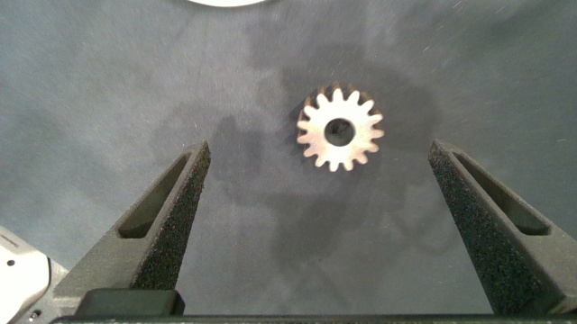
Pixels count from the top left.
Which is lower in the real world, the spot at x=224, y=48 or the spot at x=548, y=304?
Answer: the spot at x=224, y=48
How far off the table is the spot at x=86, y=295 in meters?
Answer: 0.120m
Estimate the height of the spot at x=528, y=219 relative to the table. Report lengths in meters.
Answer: 0.086m
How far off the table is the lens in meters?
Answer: 0.161m
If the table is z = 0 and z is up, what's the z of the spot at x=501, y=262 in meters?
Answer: 0.095m
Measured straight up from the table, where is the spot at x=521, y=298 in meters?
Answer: 0.104m
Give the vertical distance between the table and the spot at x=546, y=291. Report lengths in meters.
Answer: 0.108m
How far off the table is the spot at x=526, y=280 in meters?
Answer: 0.103m
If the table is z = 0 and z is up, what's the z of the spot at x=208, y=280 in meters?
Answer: 0.000m
